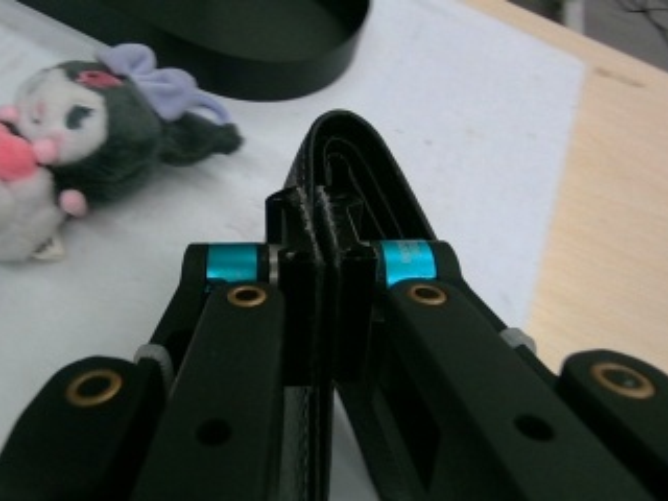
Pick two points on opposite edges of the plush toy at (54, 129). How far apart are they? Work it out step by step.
True size ≈ 5.7 cm
Opposite edges: (28, 80), (95, 205)
Size in pixels = sqrt((95 - 28)^2 + (205 - 80)^2) = 142 px
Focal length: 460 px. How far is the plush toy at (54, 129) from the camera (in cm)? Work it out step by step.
Distance = focal length * true size / size in pixels = 460 * 5.7 / 142 = 18.5 cm
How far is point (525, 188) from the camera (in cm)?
27.3
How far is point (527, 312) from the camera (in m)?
0.230
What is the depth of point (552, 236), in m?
0.259
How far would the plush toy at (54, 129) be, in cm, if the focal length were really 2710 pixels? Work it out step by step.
Distance = focal length * true size / size in pixels = 2710 * 5.7 / 142 = 108.8 cm
